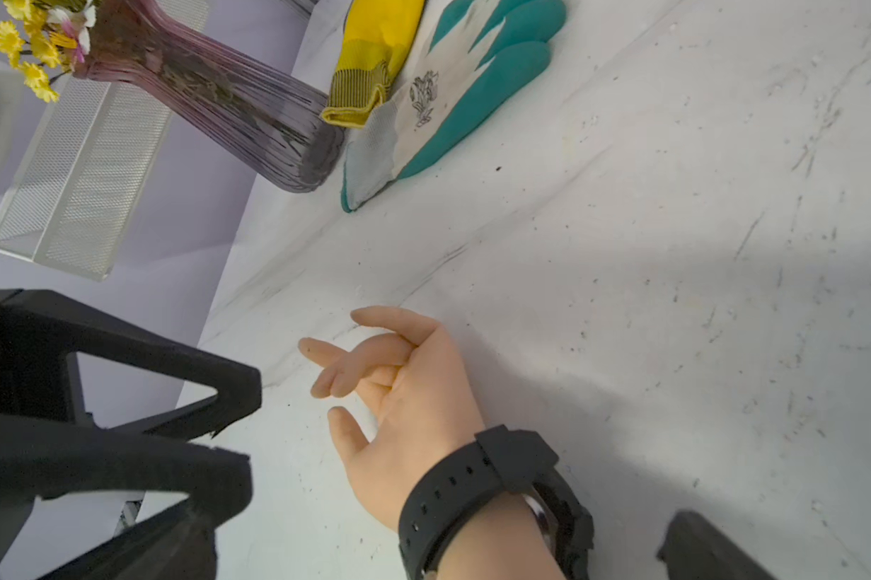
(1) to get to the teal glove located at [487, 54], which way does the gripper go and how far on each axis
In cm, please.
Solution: Right 3.2 centimeters, up 6.6 centimeters, forward 27.8 centimeters.
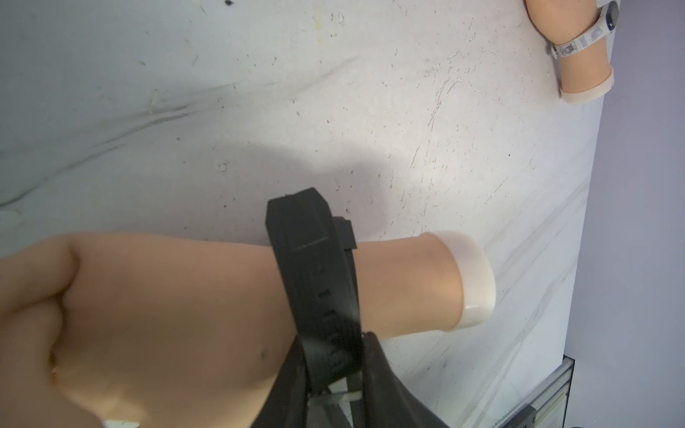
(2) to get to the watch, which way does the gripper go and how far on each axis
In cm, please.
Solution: Right 28.5 centimeters, up 13.7 centimeters, forward 24.7 centimeters.
